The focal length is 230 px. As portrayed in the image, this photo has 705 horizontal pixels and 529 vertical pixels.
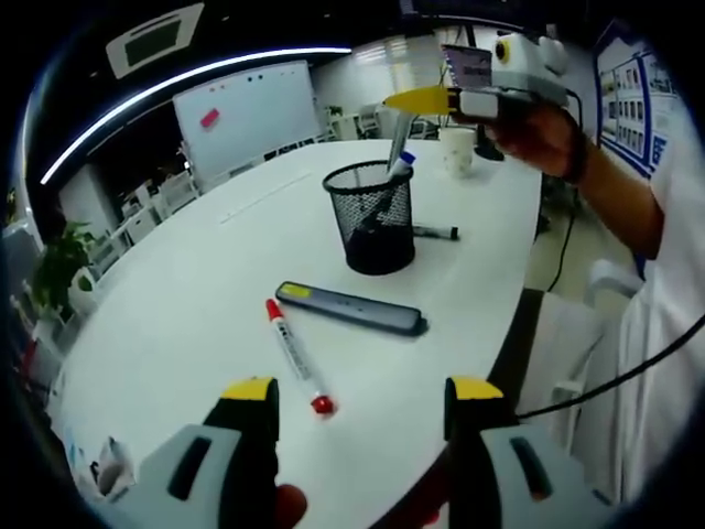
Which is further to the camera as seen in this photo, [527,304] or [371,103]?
[371,103]

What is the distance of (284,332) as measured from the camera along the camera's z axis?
190 millimetres

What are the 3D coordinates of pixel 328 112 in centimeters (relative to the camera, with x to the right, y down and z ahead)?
(-59.3, -288.9, 359.4)

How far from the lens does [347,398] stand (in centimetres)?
14.9

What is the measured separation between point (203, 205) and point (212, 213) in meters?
0.21

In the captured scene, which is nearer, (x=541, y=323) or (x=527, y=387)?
(x=527, y=387)

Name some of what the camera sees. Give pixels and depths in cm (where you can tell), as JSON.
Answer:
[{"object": "blue-capped marker", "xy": [405, 161], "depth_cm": 19.4}, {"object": "paper cup", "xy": [461, 149], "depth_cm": 37.5}, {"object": "flat dark laser pointer", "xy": [353, 308], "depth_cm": 19.9}, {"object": "black marker", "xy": [438, 231], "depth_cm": 27.1}, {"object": "black mesh pen holder", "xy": [377, 217]}, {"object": "red-capped marker", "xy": [294, 352], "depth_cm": 17.2}]

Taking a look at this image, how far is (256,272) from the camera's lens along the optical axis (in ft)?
0.95

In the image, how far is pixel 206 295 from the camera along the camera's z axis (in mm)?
275

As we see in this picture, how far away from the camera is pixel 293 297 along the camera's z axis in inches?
8.73

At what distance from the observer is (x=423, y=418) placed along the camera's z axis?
0.416 ft

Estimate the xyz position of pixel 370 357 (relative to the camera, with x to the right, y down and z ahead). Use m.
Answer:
(0.008, 0.070, 0.172)

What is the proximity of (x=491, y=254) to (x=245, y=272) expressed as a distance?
0.32 metres

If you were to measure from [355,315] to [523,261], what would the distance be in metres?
0.19

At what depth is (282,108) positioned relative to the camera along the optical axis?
1147 millimetres

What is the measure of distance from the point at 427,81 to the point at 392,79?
683mm

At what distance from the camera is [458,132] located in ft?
1.17

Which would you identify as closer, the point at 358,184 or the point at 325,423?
the point at 325,423
